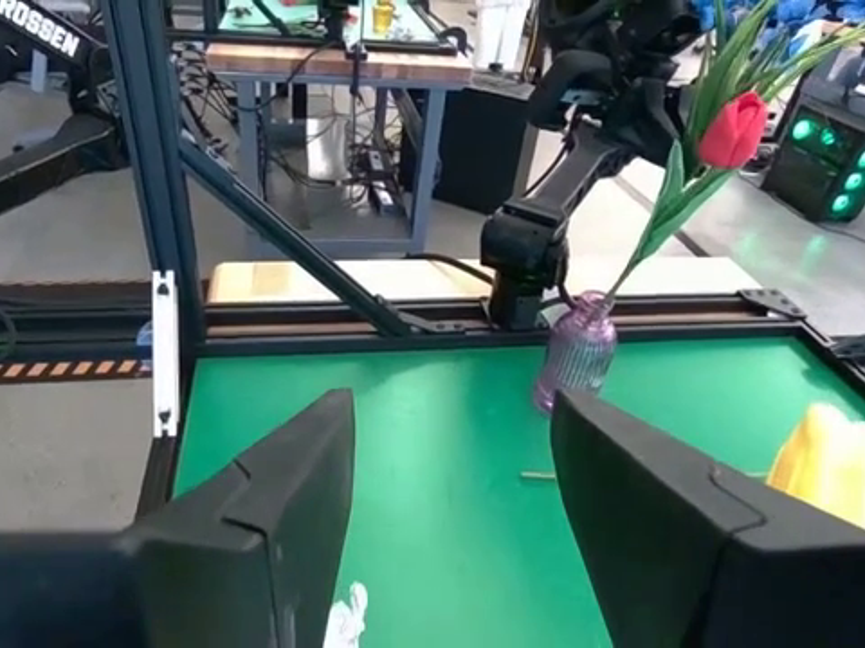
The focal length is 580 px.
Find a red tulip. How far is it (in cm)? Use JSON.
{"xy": [734, 134], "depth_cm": 40.3}
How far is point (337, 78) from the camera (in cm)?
169.6
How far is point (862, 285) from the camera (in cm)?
261.7
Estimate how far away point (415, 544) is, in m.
0.456
